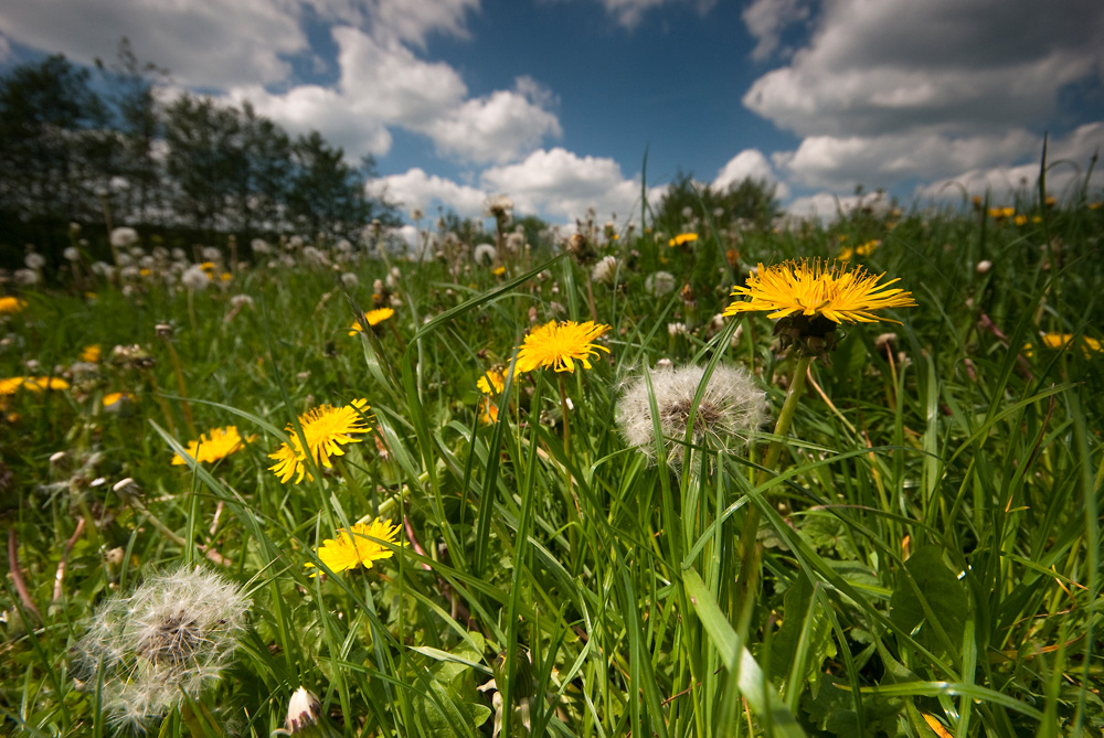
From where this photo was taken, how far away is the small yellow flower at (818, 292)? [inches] around 5.3 in
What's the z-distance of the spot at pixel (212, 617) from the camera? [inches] around 5.6 in
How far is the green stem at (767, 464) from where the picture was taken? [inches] around 5.4 in
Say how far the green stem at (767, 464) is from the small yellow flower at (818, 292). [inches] around 1.7 in
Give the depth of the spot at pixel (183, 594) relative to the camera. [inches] around 5.8 in
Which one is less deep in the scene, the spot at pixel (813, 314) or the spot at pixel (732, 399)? the spot at pixel (813, 314)
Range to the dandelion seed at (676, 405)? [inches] around 6.8 in
